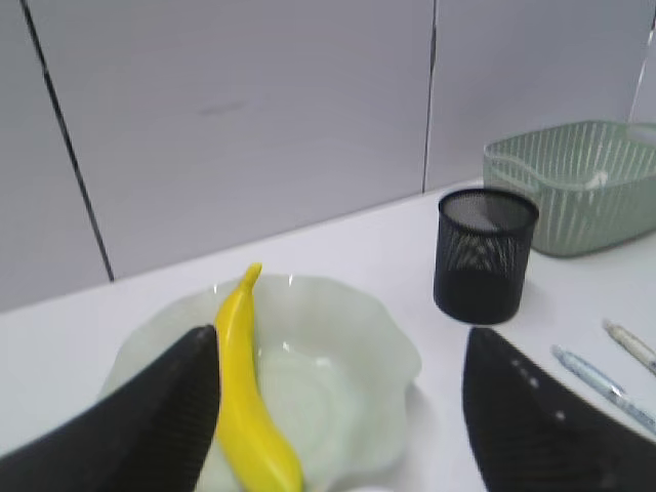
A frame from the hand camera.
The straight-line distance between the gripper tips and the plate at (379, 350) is 26.0 cm.
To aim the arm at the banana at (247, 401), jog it 5.7 cm left and 15.3 cm down.
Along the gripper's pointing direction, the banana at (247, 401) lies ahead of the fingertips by 17.2 cm.
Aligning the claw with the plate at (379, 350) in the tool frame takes 3.4 cm right and 14.2 cm down.
